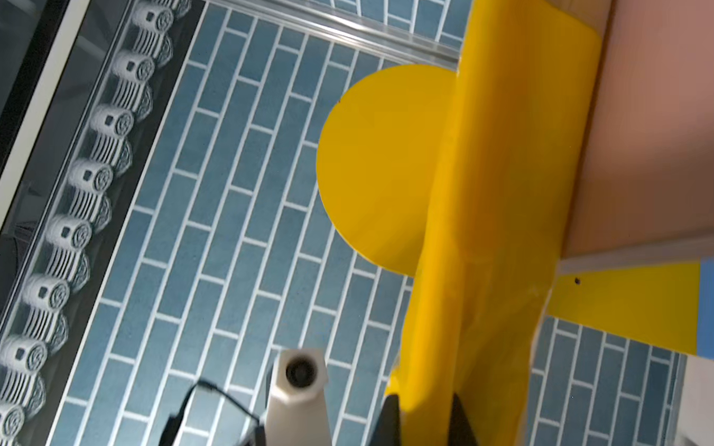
[request] Estimate how far the surface at (562, 361) lies from the surface at (386, 194) in the physical scene.
[reply] 412 mm.
[request] Can you tell how far the surface at (386, 105) is from the camera?
[reply] 347 mm.
[request] Depth check: which is nearer the camera, the surface at (388, 152) or the surface at (216, 36)?
[reply] The surface at (388, 152).
[request] Find the depth of the surface at (386, 194).
[reply] 334 mm.
[request] Give me the range from the camera to the surface at (562, 361).
[reply] 519 mm.
[request] Range to the surface at (626, 444)?
[reply] 505 mm.
[request] Could you estimate how far the surface at (196, 64) is from the camera?
[reply] 588 mm.
